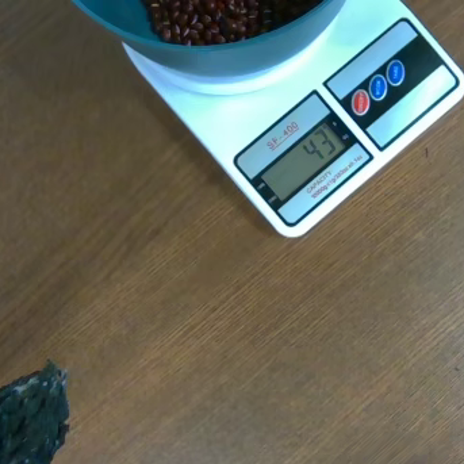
To be level with the white scale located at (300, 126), the gripper must still advance 8.0 inches.
The lateral shift required before the jaws line up with the white scale is 0.6 inches to the right.
